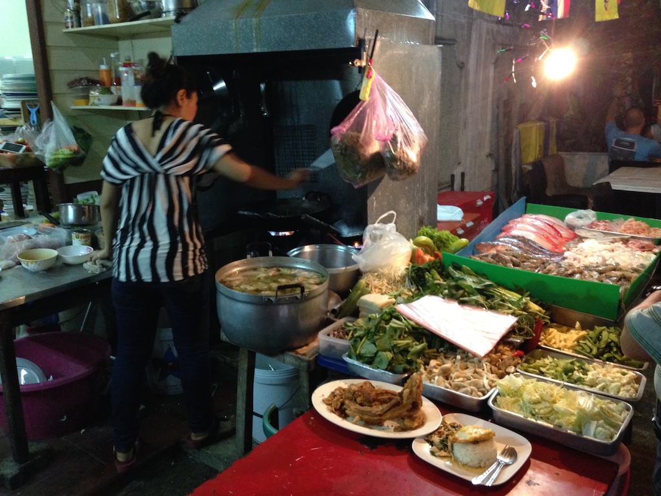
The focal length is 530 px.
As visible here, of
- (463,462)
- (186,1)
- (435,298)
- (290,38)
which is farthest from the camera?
(186,1)

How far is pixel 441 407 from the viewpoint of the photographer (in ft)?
6.73

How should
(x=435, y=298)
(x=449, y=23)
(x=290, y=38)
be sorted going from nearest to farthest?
(x=435, y=298)
(x=290, y=38)
(x=449, y=23)

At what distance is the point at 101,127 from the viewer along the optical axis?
16.9 feet

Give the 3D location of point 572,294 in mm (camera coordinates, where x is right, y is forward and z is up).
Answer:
(1232, 2686, -235)

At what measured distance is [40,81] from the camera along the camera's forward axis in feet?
15.3

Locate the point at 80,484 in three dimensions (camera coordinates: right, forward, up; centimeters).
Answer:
(-154, 324, -145)

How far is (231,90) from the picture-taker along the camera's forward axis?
4.15 meters

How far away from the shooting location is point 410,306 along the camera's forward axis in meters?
2.44

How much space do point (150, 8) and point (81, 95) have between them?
125cm

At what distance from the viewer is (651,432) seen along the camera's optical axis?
364 cm

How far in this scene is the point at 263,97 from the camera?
432cm

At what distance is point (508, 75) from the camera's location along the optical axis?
28.1ft

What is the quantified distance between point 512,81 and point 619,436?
26.4ft

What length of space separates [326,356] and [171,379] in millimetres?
2227

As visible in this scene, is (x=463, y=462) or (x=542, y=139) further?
(x=542, y=139)

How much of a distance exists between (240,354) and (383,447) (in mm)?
1107

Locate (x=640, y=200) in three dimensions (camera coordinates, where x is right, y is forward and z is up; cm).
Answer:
(359, 612, 55)

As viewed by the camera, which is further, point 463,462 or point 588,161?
point 588,161

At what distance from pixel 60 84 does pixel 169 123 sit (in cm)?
277

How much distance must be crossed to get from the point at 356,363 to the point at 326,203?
6.78 ft

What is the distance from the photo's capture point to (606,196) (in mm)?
6312
